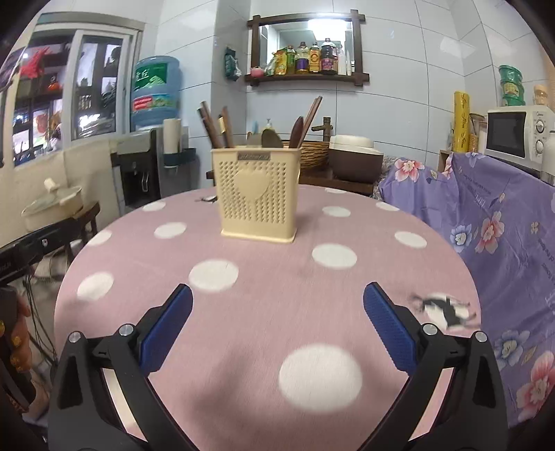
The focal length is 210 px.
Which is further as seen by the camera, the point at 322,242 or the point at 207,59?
the point at 207,59

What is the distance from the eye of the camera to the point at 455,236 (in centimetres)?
67.9

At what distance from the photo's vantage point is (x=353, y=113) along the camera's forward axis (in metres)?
1.10

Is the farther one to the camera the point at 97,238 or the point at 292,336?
the point at 97,238

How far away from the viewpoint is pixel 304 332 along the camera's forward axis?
0.625 ft

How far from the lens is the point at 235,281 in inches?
10.37

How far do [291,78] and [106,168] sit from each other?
1.19m

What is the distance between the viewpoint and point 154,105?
0.80m

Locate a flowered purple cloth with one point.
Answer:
(486, 222)

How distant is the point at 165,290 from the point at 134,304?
4.7 centimetres

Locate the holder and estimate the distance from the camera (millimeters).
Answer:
[256, 195], 334 millimeters

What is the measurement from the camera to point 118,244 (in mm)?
334

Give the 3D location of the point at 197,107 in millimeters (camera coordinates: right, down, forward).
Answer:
(-425, -620, 956)

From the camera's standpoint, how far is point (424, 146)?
1022mm

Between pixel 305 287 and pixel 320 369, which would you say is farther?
pixel 305 287

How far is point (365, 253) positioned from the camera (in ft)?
1.07

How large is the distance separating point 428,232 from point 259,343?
16.65 inches

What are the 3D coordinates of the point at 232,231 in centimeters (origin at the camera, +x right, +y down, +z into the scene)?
(-8.0, 1.4, 37.6)

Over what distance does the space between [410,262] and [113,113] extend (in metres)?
1.47
